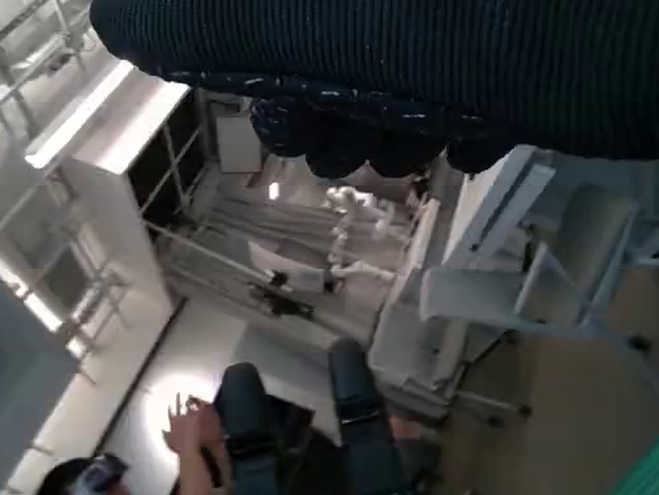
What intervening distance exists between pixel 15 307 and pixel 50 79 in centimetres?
130.3

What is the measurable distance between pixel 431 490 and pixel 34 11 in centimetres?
407.6

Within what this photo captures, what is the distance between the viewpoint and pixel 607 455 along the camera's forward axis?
1945 mm

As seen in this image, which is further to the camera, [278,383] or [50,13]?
[278,383]

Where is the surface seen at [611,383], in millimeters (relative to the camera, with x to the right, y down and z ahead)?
(1117, 537, 2082)

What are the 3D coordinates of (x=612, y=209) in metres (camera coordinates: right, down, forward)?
(0.780, -0.105, 1.428)

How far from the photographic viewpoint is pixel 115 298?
4.59 metres

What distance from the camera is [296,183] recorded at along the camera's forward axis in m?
5.20

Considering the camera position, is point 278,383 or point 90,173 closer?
point 90,173

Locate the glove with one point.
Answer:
[467,37]

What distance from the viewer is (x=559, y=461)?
2274mm

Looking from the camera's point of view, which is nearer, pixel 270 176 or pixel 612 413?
pixel 612 413

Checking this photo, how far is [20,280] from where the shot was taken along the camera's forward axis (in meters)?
3.32

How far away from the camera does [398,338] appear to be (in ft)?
10.87

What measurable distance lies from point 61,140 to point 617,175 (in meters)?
2.66

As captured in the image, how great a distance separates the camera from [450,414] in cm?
423.2

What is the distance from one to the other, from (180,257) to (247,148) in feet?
3.96

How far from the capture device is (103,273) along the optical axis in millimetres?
4301
